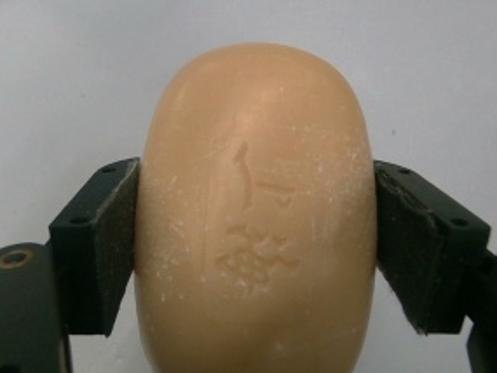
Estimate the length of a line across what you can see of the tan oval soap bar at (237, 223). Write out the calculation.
Physical span ≈ 5.7 cm
Opposite edges: (136, 223), (375, 223)
Span in the image = 375 − 136 = 239 px
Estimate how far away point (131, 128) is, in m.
0.174
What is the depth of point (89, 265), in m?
0.073
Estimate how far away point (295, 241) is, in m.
0.080
